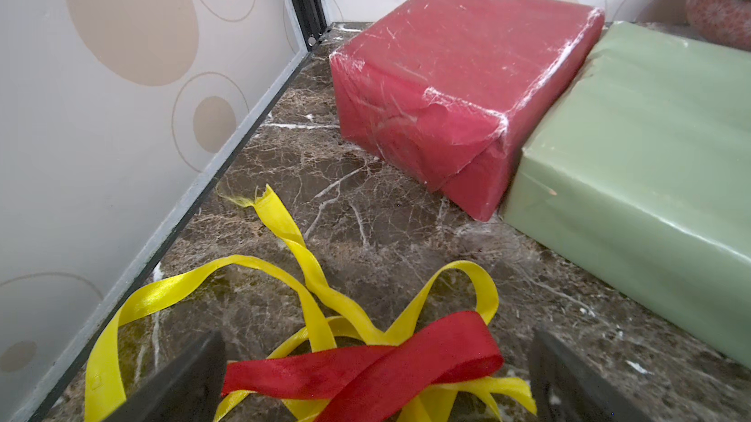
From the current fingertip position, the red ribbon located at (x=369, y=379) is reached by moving 0.3 cm left, 3.9 cm down and 1.4 cm forward.
